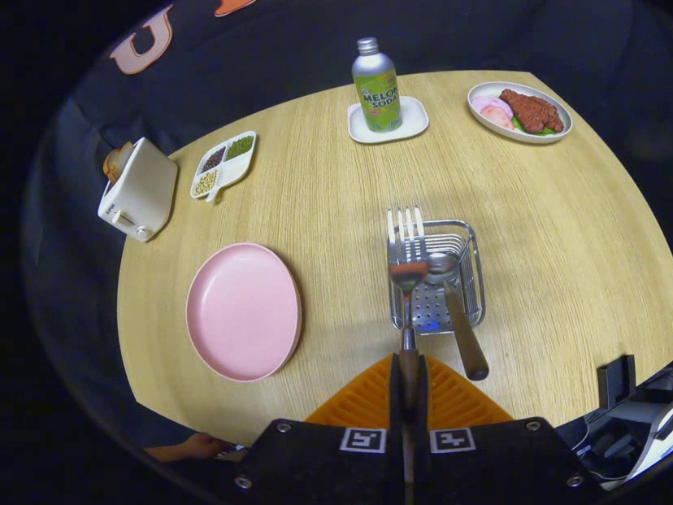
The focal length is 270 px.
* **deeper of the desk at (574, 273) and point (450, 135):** point (450, 135)
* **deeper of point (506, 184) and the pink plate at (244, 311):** pink plate at (244, 311)
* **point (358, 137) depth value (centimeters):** 41
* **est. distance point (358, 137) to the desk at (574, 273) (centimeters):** 40
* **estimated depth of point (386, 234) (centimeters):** 33
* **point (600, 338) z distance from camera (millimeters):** 178
